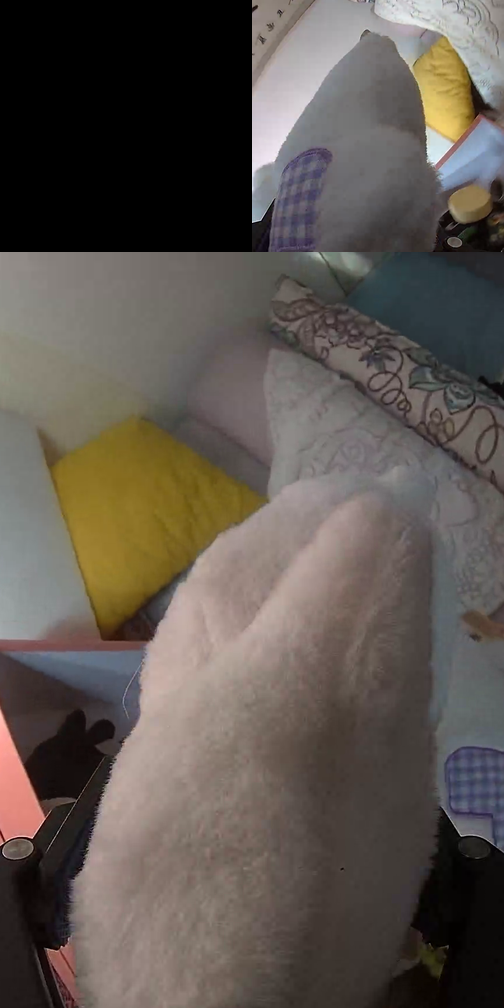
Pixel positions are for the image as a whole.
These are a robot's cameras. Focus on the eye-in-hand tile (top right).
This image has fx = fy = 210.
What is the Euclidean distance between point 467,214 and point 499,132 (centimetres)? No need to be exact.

As the crow flies, point 467,214 to point 499,132 is 19 centimeters.

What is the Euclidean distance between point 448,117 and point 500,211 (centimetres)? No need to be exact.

As the crow flies, point 448,117 to point 500,211 is 44 centimeters.

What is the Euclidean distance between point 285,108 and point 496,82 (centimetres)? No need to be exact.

As the crow flies, point 285,108 to point 496,82 is 97 centimeters.

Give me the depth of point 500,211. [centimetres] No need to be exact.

The camera is separated from point 500,211 by 33 centimeters.

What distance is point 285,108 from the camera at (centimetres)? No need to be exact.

Point 285,108 sits 103 centimeters from the camera.

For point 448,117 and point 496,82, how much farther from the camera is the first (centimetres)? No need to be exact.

Seen from the camera, point 448,117 lies further off than point 496,82 by about 15 centimeters.

